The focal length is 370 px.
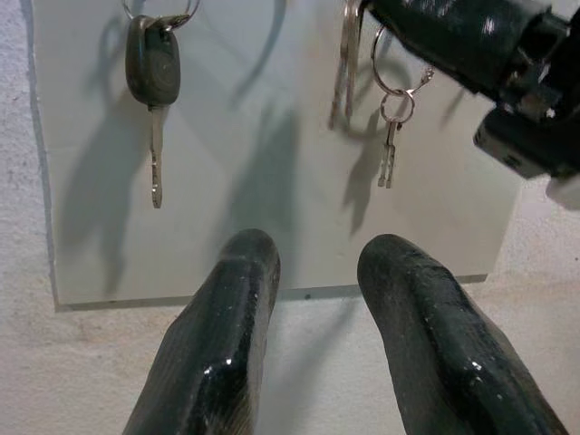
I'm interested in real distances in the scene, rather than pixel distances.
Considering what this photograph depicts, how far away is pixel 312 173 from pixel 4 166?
5.72 inches

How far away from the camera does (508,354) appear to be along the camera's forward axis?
0.197ft

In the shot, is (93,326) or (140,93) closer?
(140,93)

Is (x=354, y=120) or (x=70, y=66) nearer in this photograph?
(x=70, y=66)

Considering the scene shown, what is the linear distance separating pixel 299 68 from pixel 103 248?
13.3 centimetres

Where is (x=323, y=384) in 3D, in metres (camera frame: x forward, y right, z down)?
(0.262, 0.021, 0.121)

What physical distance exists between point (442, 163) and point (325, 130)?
85mm

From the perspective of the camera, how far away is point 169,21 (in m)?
0.152

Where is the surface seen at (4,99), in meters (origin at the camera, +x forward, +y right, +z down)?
(0.149, -0.118, -0.047)

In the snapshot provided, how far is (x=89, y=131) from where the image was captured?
160mm

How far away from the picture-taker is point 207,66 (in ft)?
0.575

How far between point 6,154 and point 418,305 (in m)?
0.175

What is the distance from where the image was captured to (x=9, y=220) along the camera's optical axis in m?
0.164

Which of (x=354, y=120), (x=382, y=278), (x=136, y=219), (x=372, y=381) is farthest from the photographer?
(x=372, y=381)

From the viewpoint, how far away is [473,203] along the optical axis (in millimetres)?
260

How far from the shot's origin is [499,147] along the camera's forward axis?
13.0cm

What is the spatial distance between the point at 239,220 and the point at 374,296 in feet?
0.411

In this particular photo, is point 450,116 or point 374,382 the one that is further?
point 374,382

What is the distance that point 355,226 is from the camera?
23.2 cm

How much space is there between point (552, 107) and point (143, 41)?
0.146 meters

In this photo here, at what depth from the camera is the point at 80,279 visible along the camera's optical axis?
7.15 inches

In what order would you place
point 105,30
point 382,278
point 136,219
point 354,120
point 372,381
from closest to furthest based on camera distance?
point 382,278 → point 105,30 → point 136,219 → point 354,120 → point 372,381

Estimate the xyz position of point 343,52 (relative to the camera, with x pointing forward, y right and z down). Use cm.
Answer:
(19.3, 2.5, -8.6)
